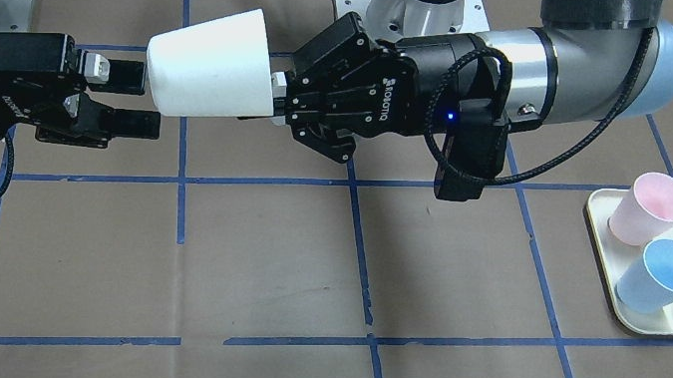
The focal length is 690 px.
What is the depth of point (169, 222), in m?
0.937
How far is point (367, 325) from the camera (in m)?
0.872
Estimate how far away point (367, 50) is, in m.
0.507
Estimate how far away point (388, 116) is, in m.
0.548
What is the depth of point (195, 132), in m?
1.010
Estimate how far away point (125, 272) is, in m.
0.896
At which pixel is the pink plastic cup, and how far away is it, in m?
(655, 201), 0.935 m
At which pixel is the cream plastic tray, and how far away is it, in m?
(612, 254), 0.938 m
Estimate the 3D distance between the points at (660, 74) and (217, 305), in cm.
53.4
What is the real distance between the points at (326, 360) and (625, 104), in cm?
44.9
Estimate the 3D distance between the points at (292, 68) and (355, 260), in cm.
44.0
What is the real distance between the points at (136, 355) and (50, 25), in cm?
57.4
